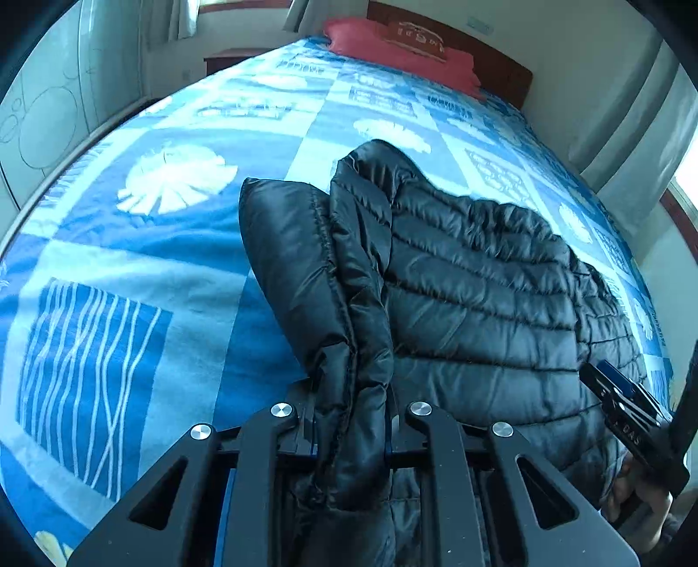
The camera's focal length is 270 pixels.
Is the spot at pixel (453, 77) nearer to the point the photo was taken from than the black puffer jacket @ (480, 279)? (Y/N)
N

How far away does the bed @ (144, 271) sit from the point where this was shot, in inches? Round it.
6 in or so.

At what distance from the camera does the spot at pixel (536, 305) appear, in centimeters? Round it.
Roughly 19 cm from the viewpoint.

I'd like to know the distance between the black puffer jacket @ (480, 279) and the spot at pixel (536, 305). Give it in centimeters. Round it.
About 6 cm.

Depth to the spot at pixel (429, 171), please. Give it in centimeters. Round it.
Somewhere near 35 cm.

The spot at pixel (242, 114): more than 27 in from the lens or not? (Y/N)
N

